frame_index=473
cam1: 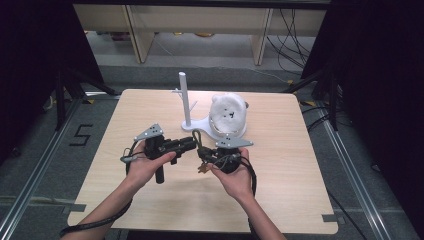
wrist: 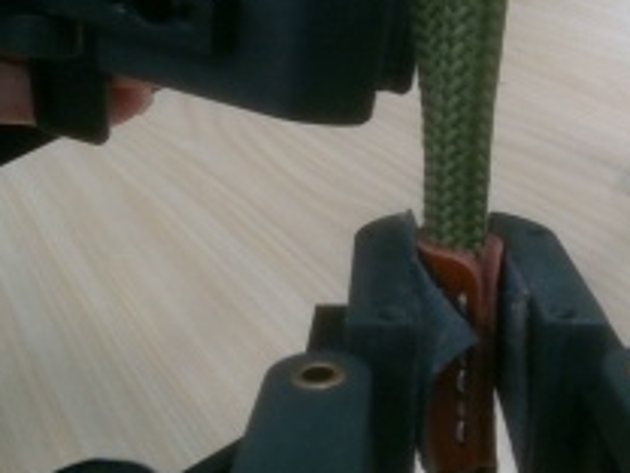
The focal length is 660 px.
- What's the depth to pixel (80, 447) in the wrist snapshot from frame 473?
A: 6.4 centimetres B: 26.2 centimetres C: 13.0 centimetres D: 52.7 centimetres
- B: 26.2 centimetres
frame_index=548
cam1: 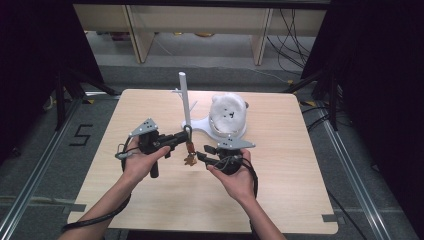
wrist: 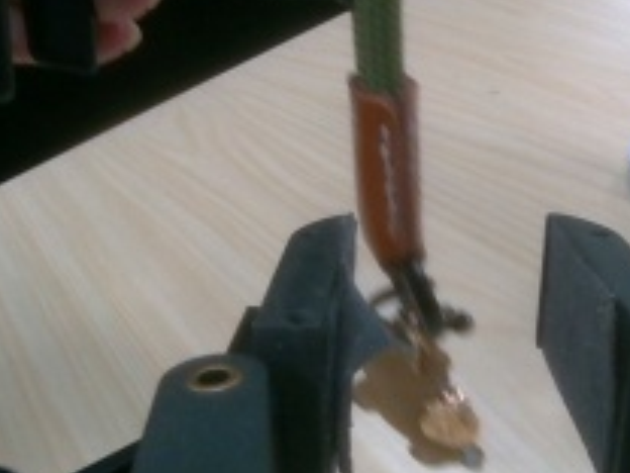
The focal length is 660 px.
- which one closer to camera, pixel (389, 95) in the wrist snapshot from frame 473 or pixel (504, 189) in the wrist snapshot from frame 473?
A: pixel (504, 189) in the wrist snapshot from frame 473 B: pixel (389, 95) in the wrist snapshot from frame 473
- A: pixel (504, 189) in the wrist snapshot from frame 473
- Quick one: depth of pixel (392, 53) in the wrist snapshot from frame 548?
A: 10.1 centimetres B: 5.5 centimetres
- A: 10.1 centimetres
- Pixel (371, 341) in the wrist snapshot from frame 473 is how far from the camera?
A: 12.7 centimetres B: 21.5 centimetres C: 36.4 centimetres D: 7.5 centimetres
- D: 7.5 centimetres
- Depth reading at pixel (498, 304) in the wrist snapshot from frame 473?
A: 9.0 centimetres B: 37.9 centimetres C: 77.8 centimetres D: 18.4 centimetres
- A: 9.0 centimetres
